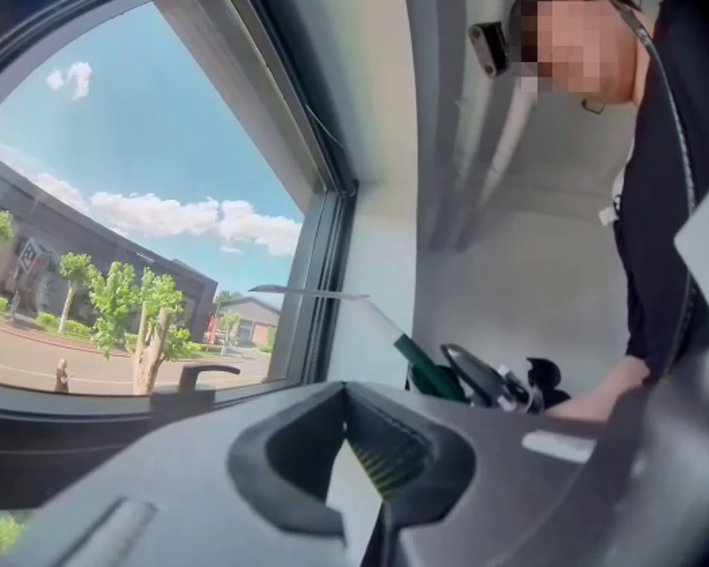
Depth to pixel x=330, y=363, please. (Unit: cm) Round it.
Answer:
About 59 cm
What is the distance between the camera and pixel x=311, y=444 in cm? Round it.
Answer:
About 7 cm
depth check: pixel x=319, y=118 vs pixel x=503, y=289, which is farther
Answer:
Pixel x=503, y=289
Pixel x=361, y=343 closer than 30 cm to the lens? Reply YES or NO.
Answer:
NO
what's the real distance pixel x=319, y=118 to pixel x=311, y=444
(Unit: cm) Round it.
Answer:
About 65 cm
What distance separates pixel x=331, y=240 from the camera in cm? Round it.
Answer:
About 66 cm
